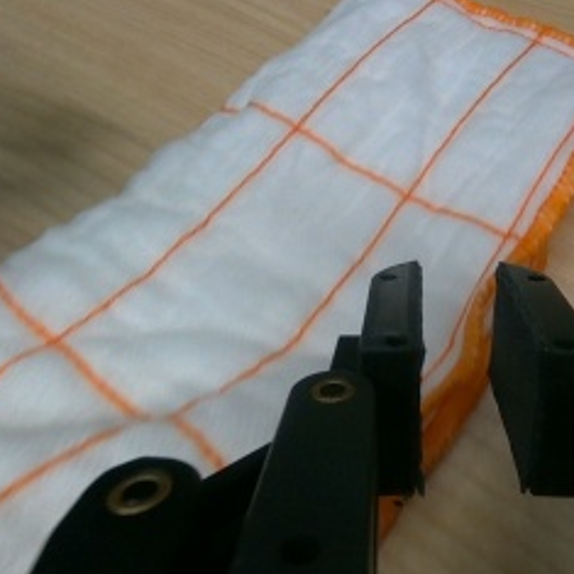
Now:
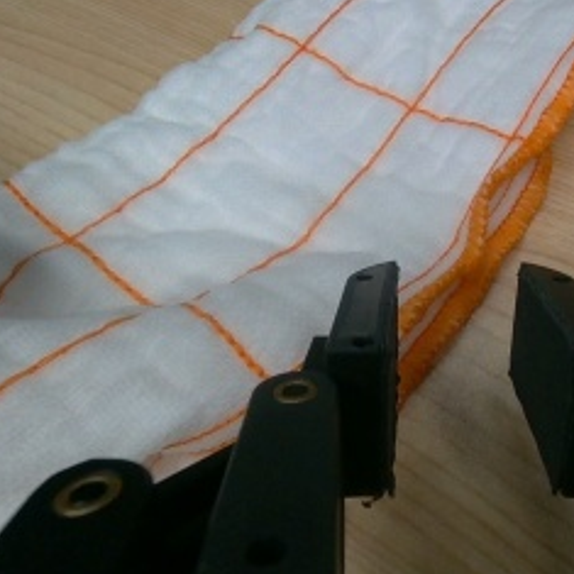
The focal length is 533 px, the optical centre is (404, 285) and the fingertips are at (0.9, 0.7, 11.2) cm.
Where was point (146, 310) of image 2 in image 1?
[131, 424]
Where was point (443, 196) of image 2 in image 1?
[437, 297]
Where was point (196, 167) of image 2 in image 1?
[186, 258]
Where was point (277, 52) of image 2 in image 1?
[270, 133]
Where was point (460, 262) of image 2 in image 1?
[455, 374]
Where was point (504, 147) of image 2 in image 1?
[499, 246]
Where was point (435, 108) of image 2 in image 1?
[430, 197]
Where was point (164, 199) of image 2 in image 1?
[153, 294]
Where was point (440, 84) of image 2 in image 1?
[435, 171]
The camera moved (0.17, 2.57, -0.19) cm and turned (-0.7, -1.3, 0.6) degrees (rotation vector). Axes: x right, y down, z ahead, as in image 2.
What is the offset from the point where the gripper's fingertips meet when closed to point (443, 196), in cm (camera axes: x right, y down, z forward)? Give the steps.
In image 1: (437, 297)
Lens distortion: small
With the camera's turn undone = (437, 297) rotated by (0.7, 1.3, -0.6) degrees = (449, 290)
Parallax in y = 290 − 196 = 94 px
Pixels from centre = 290 − 285 = 5 px
Depth = (focal length × move down − pixels from centre × move ahead) ÷ parallax = (533 × 2.57 − 5 × (-0.19)) ÷ 94 = (1369.81 − (-0.95)) ÷ 94 = 1370.76 ÷ 94 = 14.6 cm
Right of the camera = (x − centre x) × depth ÷ focal length = (443 − 404) × 14.6 ÷ 533 = 1.1 cm
Down from the camera = (y − centre y) × depth ÷ focal length = (196 − 285) × 14.6 ÷ 533 = -2.4 cm
Offset = (right, down, depth) − fingertips = (1.1, -2.4, 14.6) − (0.9, 0.7, 11.2) = (0.2, -3.1, 3.4) cm
If I closed now, would that point be between the fingertips? no
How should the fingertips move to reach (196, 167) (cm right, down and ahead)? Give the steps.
In image 1: (186, 258)
Lens distortion: small
With the camera's turn undone = (186, 258) rotated by (0.7, 1.3, -0.6) degrees = (200, 254)
Parallax in y = 254 − 167 = 87 px
Pixels from centre = 254 − 285 = -31 px
Depth = (focal length × move down − pixels from centre × move ahead) ÷ parallax = (533 × 2.57 − (-31) × (-0.19)) ÷ 87 = (1369.81 − 5.89) ÷ 87 = 1363.92 ÷ 87 = 15.7 cm
Right of the camera = (x − centre x) × depth ÷ focal length = (196 − 404) × 15.7 ÷ 533 = -6.1 cm
Down from the camera = (y − centre y) × depth ÷ focal length = (167 − 285) × 15.7 ÷ 533 = -3.5 cm
Offset = (right, down, depth) − fingertips = (-6.1, -3.5, 15.7) − (0.9, 0.7, 11.2) = (-7.0, -4.2, 4.5) cm
If I closed now, would that point be between the fingertips? no
